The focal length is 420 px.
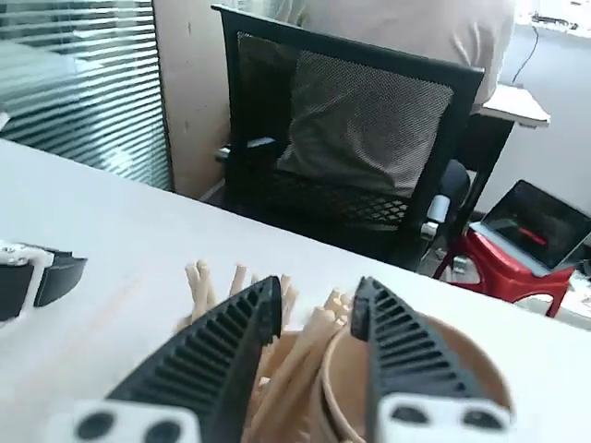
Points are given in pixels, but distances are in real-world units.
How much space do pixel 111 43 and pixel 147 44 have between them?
10.9 cm

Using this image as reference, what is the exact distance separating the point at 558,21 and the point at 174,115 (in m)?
1.249

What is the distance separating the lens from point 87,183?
58.3cm

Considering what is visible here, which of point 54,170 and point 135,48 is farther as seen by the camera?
point 135,48

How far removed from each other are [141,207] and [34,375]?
0.259 metres

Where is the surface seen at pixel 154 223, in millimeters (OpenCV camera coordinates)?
(-173, 11, 535)

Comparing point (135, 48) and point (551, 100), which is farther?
point (551, 100)

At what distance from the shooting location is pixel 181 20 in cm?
107.5

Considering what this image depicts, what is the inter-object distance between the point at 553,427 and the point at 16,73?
0.939 meters

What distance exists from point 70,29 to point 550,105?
5.179ft

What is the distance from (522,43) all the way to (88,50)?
55.23 inches

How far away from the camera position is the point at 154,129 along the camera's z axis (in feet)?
3.719

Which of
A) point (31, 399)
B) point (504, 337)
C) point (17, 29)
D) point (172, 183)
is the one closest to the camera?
point (31, 399)

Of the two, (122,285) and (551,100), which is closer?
(122,285)

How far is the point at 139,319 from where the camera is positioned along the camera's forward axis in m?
0.413

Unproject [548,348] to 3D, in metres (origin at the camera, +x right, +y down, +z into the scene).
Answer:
(0.287, 0.149, 0.469)

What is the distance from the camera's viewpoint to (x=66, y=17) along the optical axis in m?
0.801

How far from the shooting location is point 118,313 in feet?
1.361

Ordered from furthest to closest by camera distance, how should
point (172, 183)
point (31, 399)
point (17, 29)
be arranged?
point (172, 183)
point (17, 29)
point (31, 399)

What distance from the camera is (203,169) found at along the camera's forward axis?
1444 millimetres

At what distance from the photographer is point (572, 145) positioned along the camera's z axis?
160.2 cm

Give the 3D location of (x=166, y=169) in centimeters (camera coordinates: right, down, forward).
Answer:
(-36.4, -13.4, 123.7)

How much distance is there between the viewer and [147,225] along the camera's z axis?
52.9cm
